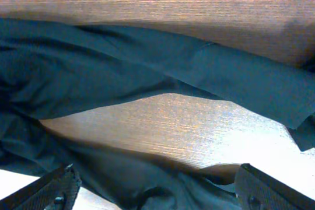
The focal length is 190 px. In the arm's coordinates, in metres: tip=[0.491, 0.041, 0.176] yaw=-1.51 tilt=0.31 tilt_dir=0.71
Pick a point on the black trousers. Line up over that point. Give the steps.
Black trousers: at (146, 70)
Going straight down, the gripper lands at: (181, 106)
Offset right in the image ≈ -0.050 m
Offset up in the image ≈ 0.051 m
Image right, in the arm's axes = (cos(yaw), sin(yaw)) = (cos(-1.51), sin(-1.51)) = (0.061, -0.998)
Image up, in the arm's axes = (-sin(yaw), cos(yaw)) = (0.998, 0.061)
Move = offset right × image right + offset up × image up = -0.050 × (0.061, -0.998) + 0.051 × (0.998, 0.061) = (0.048, 0.053) m
Goal = tip + move = (0.491, 0.041) + (0.048, 0.053) = (0.539, 0.094) m
Distance to move = √(0.048² + 0.053²) = 0.072 m
Lined up before moving (within 0.02 m)? 0.072 ≥ 0.02, so no
